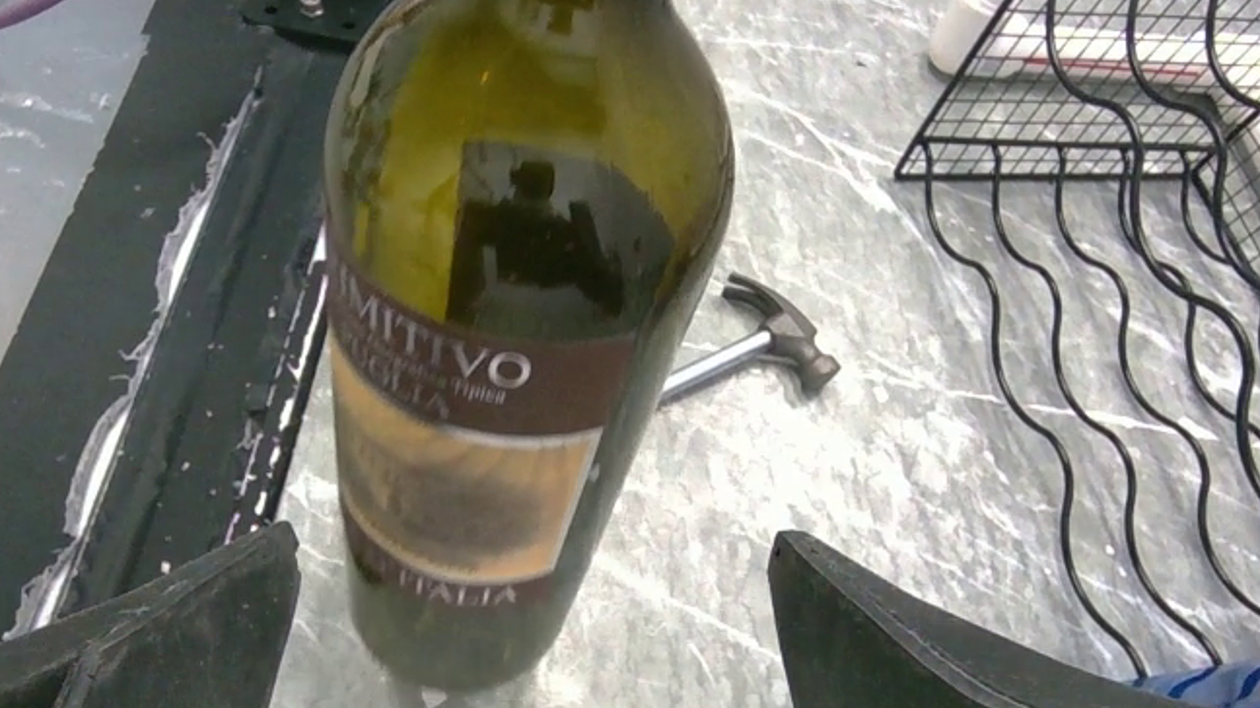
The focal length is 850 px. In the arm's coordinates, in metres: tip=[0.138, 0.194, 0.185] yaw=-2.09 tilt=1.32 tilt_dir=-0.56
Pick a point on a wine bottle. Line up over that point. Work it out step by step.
Wine bottle: pixel (531, 150)
Spot straight below the gripper: (489, 673)
Error right in the image ≈ -0.006 m, ignoring height (the point only appears right of the landing spot because of the viewpoint)
Error up in the image ≈ 0.048 m
Image right, in the arm's axes = (cos(yaw), sin(yaw)) = (cos(-2.09), sin(-2.09)) = (-0.496, -0.868)
Image up, in the arm's axes = (-sin(yaw), cos(yaw)) = (0.868, -0.496)
Move = error right * image right + error up * image up = -0.006 * (-0.496, -0.868) + 0.048 * (0.868, -0.496) = (0.045, -0.019) m
New position = tip + move = (0.138, 0.194) + (0.045, -0.019) = (0.183, 0.175) m
Length of the move = sqrt(0.045^2 + (-0.019)^2) = 0.049 m
Lined up before moving (within 0.02 m)? 0.049 >= 0.02, so no
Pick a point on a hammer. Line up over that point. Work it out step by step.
Hammer: pixel (784, 339)
Spot straight below the gripper: (489, 673)
Error right in the image ≈ 0.130 m
Error up in the image ≈ 0.163 m
Image right, in the arm's axes = (cos(yaw), sin(yaw)) = (cos(-2.09), sin(-2.09)) = (-0.496, -0.868)
Image up, in the arm's axes = (-sin(yaw), cos(yaw)) = (0.868, -0.496)
Move = error right * image right + error up * image up = 0.130 * (-0.496, -0.868) + 0.163 * (0.868, -0.496) = (0.077, -0.194) m
New position = tip + move = (0.138, 0.194) + (0.077, -0.194) = (0.215, 0.000) m
Length of the move = sqrt(0.077^2 + (-0.194)^2) = 0.209 m
Lined up before moving (within 0.02 m)? 0.209 >= 0.02, so no
